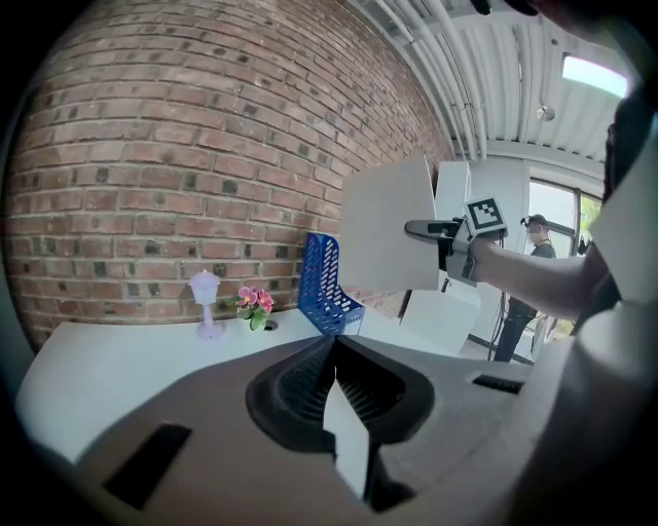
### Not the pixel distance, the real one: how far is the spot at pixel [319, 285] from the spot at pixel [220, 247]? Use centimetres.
32.0

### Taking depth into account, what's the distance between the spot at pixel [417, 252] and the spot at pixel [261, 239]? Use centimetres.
42.5

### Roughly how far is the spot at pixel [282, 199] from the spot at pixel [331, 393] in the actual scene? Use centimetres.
54.0

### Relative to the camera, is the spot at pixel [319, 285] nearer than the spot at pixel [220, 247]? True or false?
False.

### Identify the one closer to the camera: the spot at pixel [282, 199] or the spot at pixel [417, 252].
spot at pixel [417, 252]

